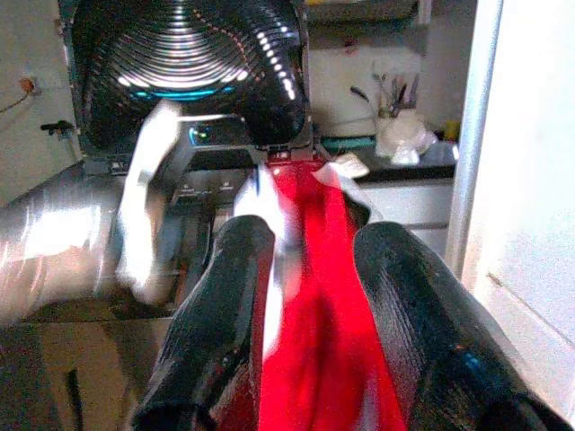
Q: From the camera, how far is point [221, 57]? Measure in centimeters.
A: about 67.4 cm
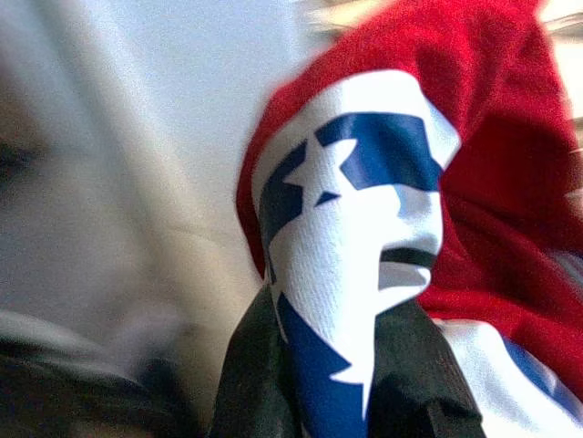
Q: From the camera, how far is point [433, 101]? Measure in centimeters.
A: about 6.4 cm
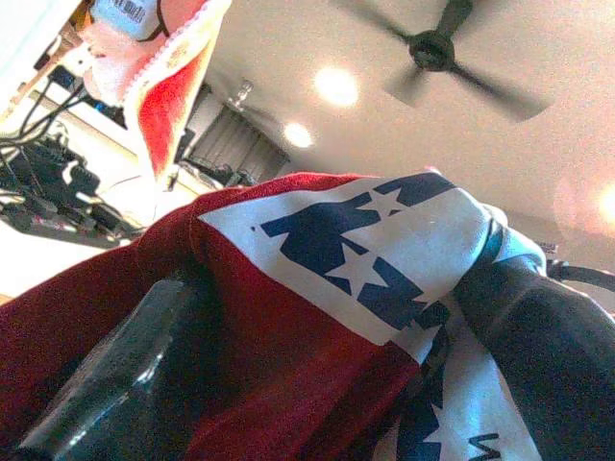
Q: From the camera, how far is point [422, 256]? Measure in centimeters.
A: about 7.8 cm
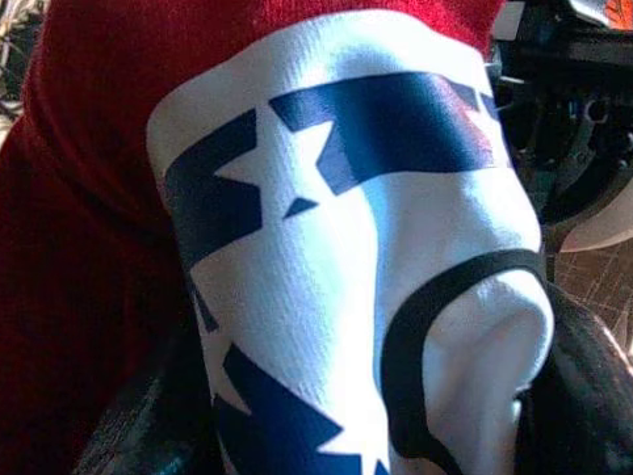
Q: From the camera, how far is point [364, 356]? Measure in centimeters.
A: about 5.9 cm
